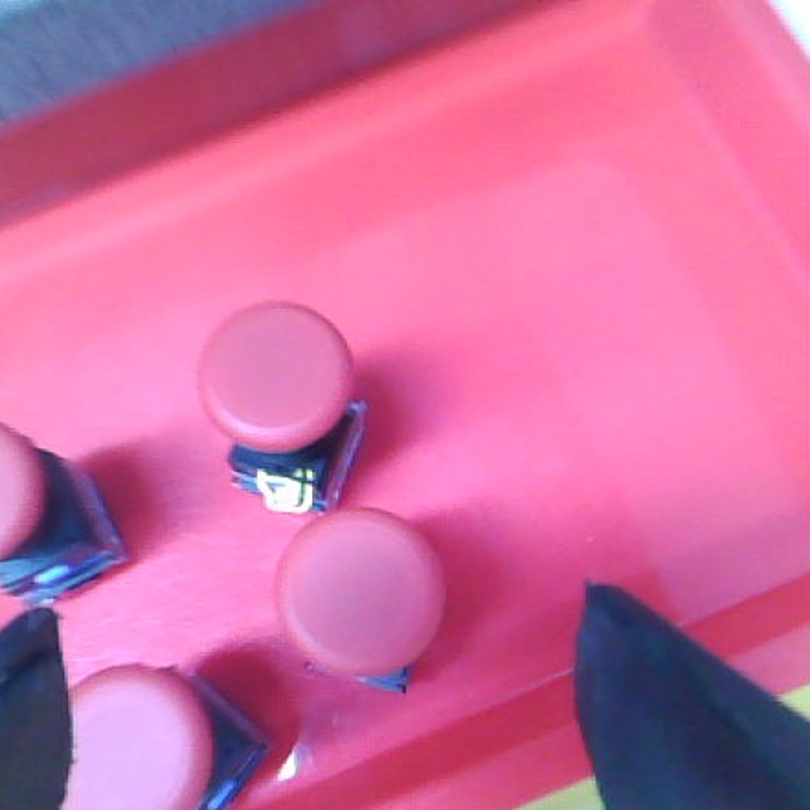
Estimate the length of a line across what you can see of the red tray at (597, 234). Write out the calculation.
Physical span ≈ 23.6 cm
Edge pixels: (225, 47), (521, 801)
Apparent span = √((521 - 225)² + (801 - 47)²) = 810 px
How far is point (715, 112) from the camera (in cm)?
30.5
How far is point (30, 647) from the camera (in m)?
0.102
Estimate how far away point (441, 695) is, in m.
0.265
